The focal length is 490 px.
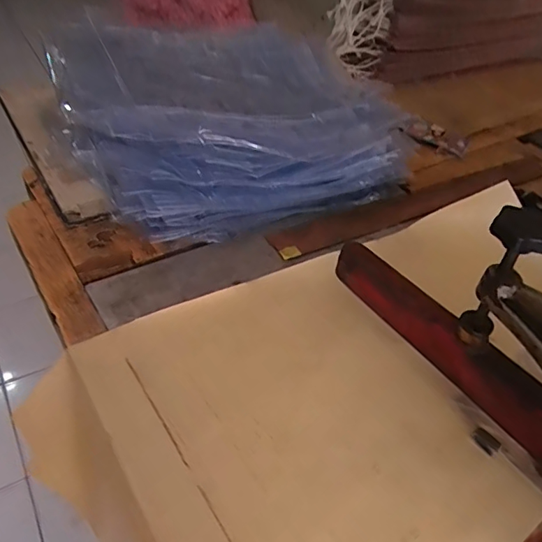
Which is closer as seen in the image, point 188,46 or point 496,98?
point 188,46

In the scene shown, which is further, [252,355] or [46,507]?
[46,507]

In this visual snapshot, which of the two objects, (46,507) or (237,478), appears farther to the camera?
(46,507)

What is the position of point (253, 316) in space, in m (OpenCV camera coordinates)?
(-0.015, 0.039, 0.424)

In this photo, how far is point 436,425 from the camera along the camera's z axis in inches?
14.60

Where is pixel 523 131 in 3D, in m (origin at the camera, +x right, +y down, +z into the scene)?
(0.428, -0.236, 0.833)

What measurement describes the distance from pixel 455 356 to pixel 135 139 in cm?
33.1

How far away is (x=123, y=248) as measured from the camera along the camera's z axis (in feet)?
1.630

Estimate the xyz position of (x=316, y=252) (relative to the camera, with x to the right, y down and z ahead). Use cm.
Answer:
(4.8, -1.9, 51.5)

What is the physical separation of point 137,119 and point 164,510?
33.1 cm

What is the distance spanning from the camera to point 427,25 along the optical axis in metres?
0.903

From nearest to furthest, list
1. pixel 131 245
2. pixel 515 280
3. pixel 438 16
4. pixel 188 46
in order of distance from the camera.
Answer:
pixel 515 280 < pixel 131 245 < pixel 188 46 < pixel 438 16

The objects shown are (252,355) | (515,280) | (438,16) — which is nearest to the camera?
(515,280)

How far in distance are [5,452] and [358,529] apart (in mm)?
1314

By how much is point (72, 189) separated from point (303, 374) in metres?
0.348

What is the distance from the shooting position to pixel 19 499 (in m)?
1.248

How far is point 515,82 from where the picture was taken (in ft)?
3.291

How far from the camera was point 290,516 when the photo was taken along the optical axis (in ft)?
1.024

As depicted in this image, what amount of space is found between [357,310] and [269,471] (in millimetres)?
174

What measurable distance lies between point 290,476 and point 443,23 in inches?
35.33

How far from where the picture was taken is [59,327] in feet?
1.368

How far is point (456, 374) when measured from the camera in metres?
0.353

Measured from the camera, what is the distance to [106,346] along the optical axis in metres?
0.394
